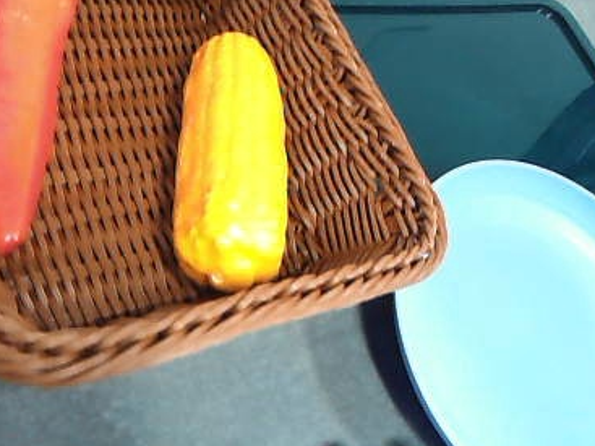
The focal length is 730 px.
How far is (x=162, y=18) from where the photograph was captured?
0.388 metres

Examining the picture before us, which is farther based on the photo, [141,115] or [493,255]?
[493,255]

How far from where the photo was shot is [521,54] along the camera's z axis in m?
0.513

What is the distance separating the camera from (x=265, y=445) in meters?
0.297

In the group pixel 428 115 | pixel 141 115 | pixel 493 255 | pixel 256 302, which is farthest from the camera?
pixel 428 115

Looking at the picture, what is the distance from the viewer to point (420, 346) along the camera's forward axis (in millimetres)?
345

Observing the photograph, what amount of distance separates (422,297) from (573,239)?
0.385 ft

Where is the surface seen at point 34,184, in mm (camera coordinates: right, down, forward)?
(-97, -14, 287)

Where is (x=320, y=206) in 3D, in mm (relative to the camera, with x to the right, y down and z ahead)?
(11, -8, 346)

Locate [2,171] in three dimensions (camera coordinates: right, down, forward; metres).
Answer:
(-0.105, -0.018, 0.280)

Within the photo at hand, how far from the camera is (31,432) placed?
269mm

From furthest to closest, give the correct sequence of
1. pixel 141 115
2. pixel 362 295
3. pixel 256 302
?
pixel 141 115 → pixel 362 295 → pixel 256 302

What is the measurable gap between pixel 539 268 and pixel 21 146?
0.271m

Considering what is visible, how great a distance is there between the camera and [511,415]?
347 mm

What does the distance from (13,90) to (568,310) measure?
0.971 feet

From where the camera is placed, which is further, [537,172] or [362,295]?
[537,172]

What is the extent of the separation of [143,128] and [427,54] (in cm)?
20.8

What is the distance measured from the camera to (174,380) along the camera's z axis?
0.976 feet

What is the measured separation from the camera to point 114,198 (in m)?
0.318

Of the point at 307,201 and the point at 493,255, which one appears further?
the point at 493,255

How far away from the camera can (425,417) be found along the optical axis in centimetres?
33.1

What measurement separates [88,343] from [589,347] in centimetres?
28.2

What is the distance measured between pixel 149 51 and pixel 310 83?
0.258 ft
